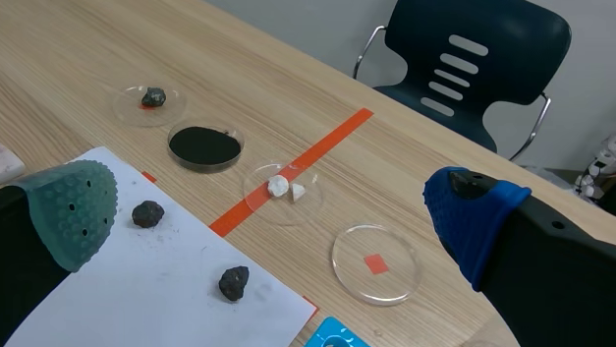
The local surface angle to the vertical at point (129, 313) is 90 deg.
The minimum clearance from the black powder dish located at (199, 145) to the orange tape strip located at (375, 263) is 18.4 cm.
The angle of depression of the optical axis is 43 deg.
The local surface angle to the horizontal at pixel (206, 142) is 1 deg.
